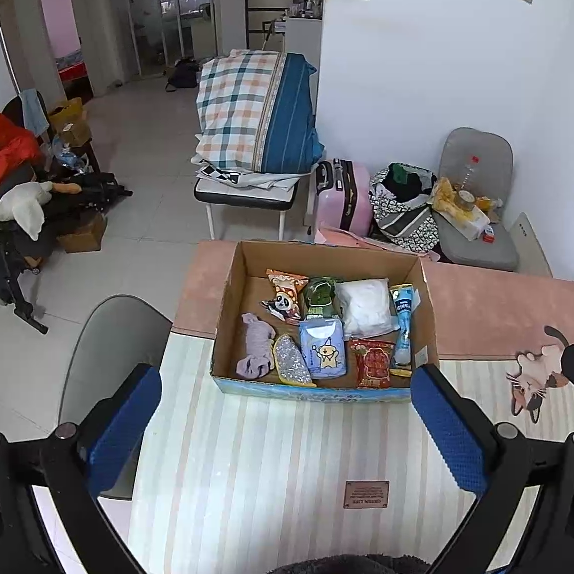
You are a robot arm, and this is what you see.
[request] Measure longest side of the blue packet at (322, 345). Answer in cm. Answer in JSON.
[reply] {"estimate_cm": 10.0}
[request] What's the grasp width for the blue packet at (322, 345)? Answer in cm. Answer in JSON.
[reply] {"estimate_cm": 6.9}
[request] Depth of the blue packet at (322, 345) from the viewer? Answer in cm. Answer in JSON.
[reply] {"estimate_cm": 48.8}
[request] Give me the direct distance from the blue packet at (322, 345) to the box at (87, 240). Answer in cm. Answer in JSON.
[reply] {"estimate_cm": 164.7}
